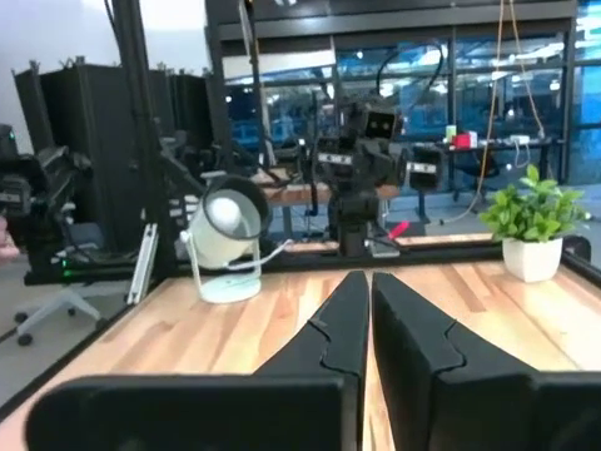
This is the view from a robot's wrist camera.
point [417, 135] depth value = 15 feet
point [527, 23] to point [417, 135] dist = 5 feet
farther target (point [218, 371], point [393, 150]) = point [393, 150]
camera depth of point [527, 23] = 13 feet
camera-nearest of point [597, 197] and point [34, 99] = point [34, 99]
point [65, 109] camera depth = 10 feet
straight-line distance point [218, 371] to point [34, 99] = 12 feet
